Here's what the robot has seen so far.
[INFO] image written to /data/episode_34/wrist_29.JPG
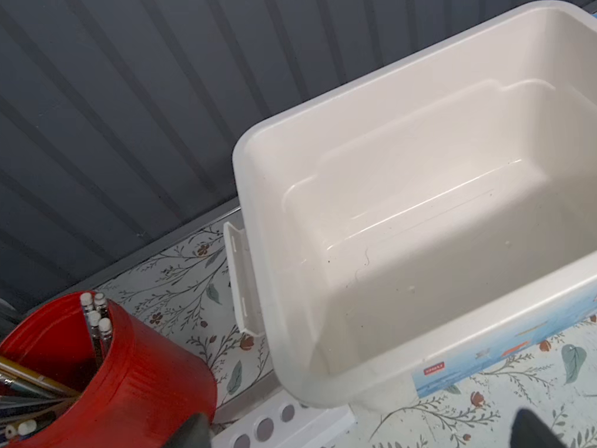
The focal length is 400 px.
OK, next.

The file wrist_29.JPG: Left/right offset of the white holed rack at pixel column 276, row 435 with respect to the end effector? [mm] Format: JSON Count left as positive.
{"left_mm": 64}
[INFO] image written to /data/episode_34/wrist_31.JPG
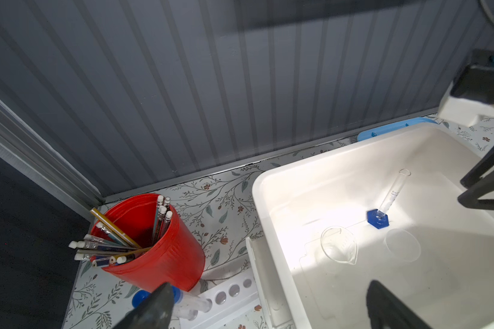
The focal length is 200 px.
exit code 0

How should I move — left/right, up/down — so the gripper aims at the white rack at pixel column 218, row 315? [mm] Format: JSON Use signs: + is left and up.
{"left_mm": 73, "up_mm": -216}
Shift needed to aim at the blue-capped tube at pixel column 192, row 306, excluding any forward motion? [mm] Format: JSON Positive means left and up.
{"left_mm": 91, "up_mm": -154}
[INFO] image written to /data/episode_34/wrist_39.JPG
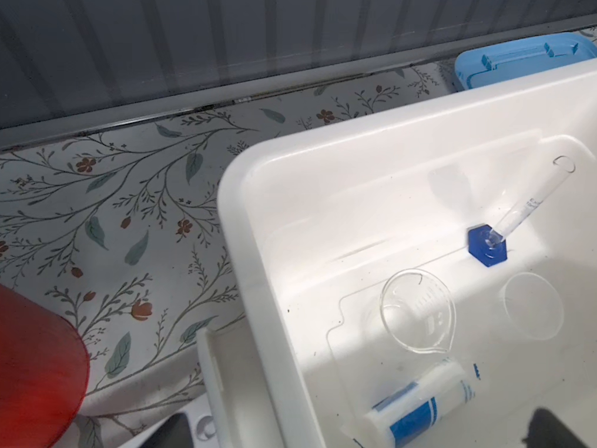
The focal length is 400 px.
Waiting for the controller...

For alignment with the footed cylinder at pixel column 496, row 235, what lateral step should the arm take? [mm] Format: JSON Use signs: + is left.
{"left_mm": -138}
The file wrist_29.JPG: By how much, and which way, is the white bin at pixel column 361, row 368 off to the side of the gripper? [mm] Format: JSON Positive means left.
{"left_mm": -3}
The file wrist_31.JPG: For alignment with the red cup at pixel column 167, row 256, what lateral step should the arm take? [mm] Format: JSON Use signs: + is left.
{"left_mm": 135}
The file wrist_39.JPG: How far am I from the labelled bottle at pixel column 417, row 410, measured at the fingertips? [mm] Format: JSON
{"answer_mm": 221}
